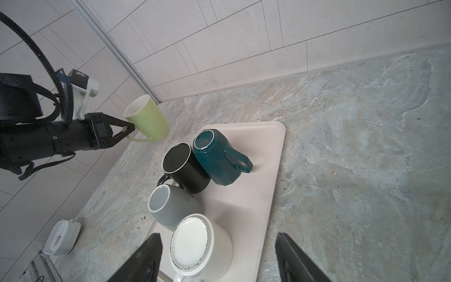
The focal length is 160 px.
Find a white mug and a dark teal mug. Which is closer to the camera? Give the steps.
White mug: pixel (201, 250), depth ~ 23.3 cm
Dark teal mug: pixel (223, 162), depth ~ 32.8 cm
Compare the depths: 23.3 < 32.8
Closer to the camera: white mug
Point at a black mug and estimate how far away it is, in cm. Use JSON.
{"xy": [182, 168], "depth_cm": 33.7}
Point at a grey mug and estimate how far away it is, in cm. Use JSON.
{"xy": [171, 204], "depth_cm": 29.4}
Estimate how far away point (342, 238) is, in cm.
23.7
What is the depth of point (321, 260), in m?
0.233
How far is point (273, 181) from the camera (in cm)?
33.3
